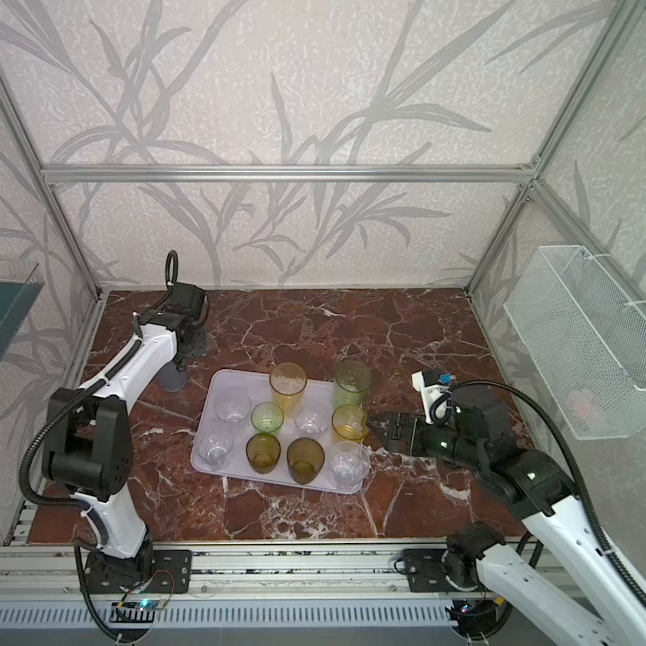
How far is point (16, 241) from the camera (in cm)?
91.4
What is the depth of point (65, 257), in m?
1.123
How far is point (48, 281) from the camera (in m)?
1.039
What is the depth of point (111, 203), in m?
1.049
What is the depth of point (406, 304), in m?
1.209
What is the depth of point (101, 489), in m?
0.485
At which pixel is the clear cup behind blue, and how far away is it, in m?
(215, 449), 0.908 m
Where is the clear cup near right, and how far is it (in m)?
(313, 421), 0.946 m
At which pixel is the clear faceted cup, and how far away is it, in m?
(230, 412), 0.958 m
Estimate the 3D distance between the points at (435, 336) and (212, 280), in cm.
69.3
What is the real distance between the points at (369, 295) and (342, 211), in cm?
28.6
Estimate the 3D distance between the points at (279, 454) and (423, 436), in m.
0.306
